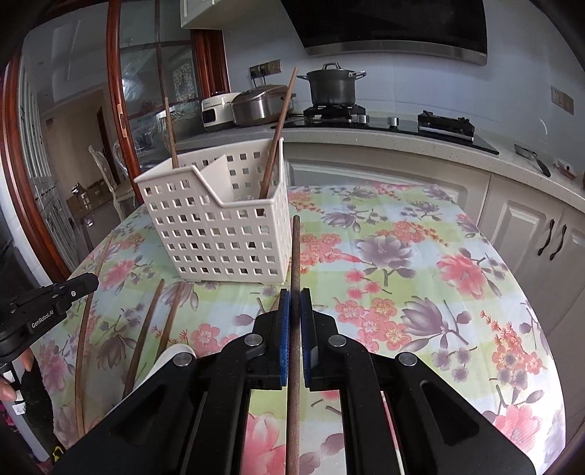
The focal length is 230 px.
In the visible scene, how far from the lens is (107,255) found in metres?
0.355

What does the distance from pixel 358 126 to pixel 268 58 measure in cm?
98.1

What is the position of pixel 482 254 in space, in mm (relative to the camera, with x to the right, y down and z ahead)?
(285, 19, 252)

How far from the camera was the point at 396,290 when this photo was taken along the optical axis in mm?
230

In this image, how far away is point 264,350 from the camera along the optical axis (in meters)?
0.072

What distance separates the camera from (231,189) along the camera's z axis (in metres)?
0.269

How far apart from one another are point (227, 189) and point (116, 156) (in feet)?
11.281

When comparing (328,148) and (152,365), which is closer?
(152,365)

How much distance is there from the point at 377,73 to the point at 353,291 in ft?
3.743

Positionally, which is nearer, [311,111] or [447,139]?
[447,139]

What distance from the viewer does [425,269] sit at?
248 mm

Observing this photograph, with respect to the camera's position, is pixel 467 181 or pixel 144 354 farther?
pixel 467 181

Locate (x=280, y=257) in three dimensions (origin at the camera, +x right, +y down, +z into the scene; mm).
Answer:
(-13, 16, 231)

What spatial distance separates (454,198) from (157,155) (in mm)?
1617

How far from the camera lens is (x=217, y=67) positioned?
123.7 centimetres

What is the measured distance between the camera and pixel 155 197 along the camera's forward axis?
19.8 cm

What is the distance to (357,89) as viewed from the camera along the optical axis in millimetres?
955
